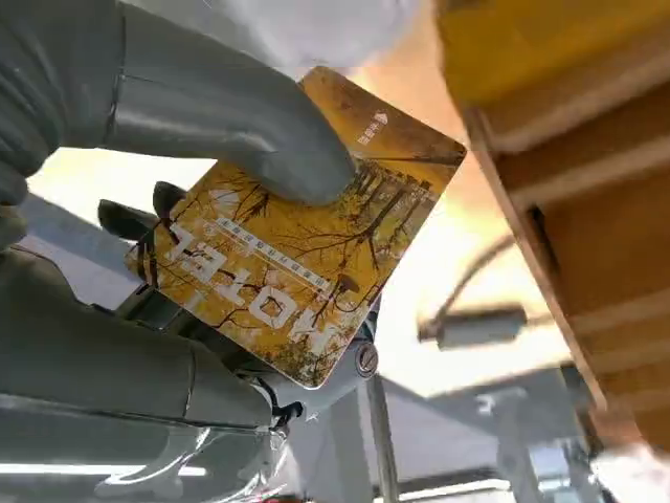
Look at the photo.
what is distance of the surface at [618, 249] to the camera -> 6.8 inches from the camera.
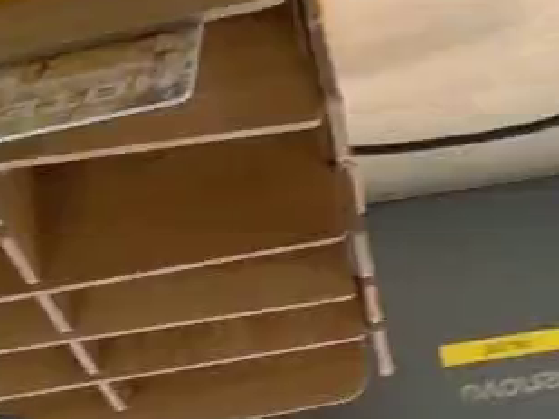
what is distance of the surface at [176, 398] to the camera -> 11.7 inches from the camera.
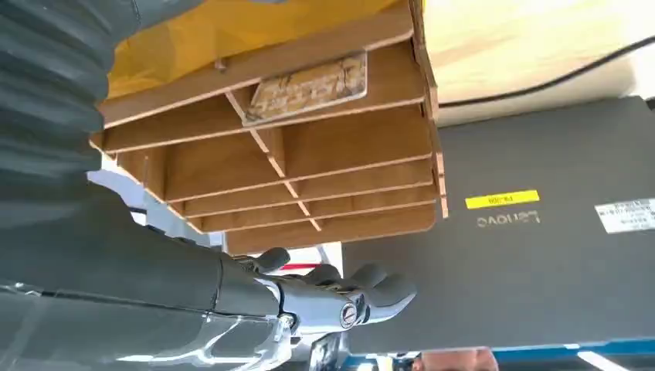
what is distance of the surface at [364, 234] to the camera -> 10.8 inches from the camera.
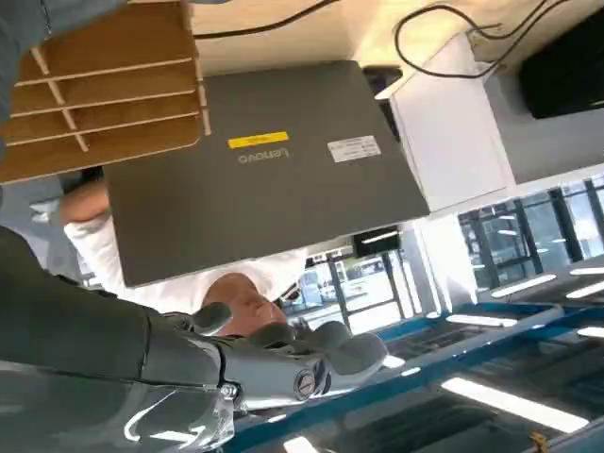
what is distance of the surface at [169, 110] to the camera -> 12.8 inches from the camera.
